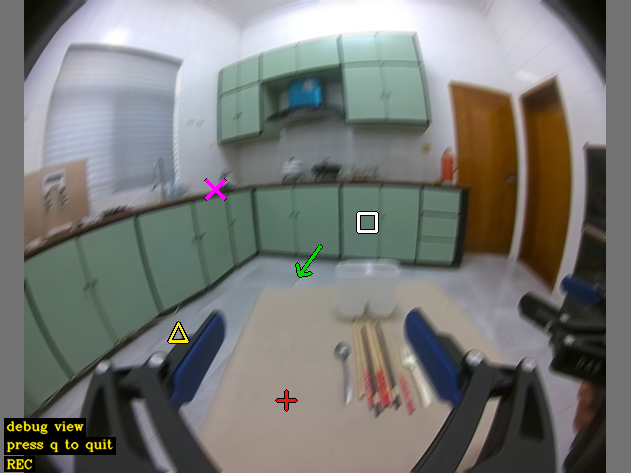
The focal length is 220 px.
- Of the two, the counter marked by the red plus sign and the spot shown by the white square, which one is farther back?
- The spot shown by the white square.
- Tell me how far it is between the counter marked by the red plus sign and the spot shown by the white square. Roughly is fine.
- 183 cm.
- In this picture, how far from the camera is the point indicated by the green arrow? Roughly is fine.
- 196 cm.
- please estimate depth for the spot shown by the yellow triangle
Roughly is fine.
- 116 cm.
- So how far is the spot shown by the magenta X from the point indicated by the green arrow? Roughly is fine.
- 145 cm.
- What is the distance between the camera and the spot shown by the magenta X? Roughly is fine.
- 238 cm.
